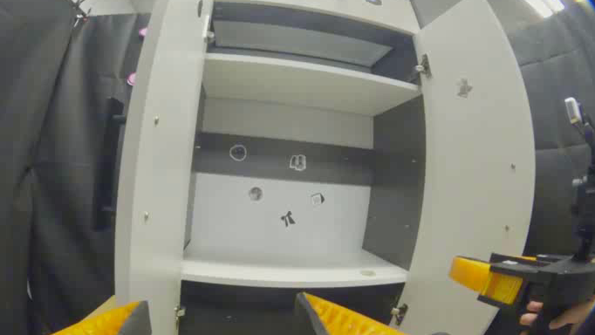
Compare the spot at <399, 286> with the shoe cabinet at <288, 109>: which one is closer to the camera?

spot at <399, 286>

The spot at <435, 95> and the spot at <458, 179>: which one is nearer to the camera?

spot at <458, 179>

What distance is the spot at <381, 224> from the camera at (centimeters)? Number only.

70.3

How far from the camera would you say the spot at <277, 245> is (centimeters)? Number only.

72.5

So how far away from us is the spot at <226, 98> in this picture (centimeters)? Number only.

71.4

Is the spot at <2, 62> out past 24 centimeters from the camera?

yes

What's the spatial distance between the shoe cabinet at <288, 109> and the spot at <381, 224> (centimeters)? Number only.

43.2

